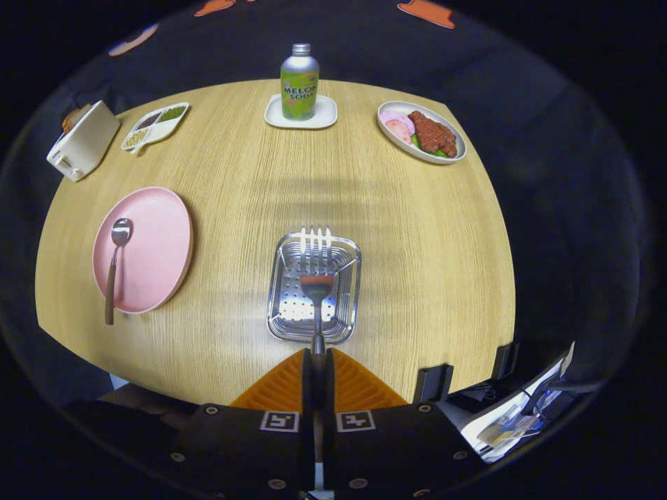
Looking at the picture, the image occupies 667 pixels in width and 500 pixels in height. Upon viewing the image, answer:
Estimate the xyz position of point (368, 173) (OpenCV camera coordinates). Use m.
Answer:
(0.058, -0.142, 0.350)

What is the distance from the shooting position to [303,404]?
0.075 meters

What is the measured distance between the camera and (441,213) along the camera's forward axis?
34.8cm

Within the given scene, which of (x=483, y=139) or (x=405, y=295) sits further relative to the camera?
(x=483, y=139)

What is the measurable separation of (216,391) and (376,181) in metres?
0.428

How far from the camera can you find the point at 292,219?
305mm

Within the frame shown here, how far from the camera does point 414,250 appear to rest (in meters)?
0.318

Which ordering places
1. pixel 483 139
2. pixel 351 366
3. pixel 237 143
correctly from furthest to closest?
pixel 483 139 → pixel 237 143 → pixel 351 366

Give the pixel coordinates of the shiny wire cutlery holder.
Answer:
(348, 305)

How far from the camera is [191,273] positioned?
262 mm

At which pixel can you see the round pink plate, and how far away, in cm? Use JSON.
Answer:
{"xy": [153, 250], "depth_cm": 25.8}

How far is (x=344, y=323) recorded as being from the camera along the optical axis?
26.7 cm

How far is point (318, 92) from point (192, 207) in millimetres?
426

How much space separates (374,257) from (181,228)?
27.5 cm

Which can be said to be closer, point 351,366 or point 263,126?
point 351,366

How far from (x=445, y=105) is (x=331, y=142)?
472mm

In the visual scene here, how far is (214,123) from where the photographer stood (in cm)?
35.1

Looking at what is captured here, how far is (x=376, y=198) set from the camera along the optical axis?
0.336 m

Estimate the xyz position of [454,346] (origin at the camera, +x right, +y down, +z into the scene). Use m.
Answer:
(0.187, 0.164, 0.280)
